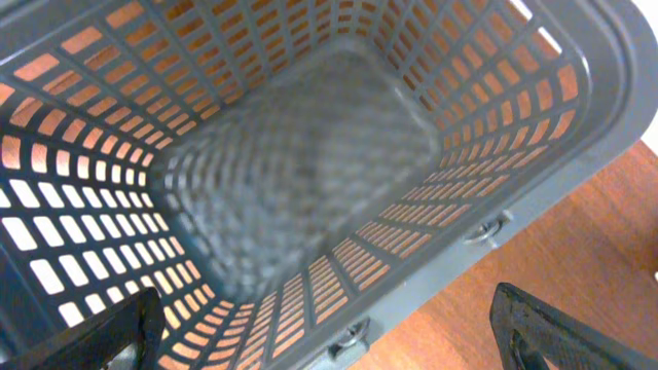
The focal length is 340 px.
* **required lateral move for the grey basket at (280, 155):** left
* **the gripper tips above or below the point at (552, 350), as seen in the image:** above
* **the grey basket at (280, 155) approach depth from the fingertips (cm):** 35.2
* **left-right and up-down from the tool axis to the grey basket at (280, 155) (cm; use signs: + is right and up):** [-6.8, -9.0]
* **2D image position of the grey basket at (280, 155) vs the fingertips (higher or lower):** higher
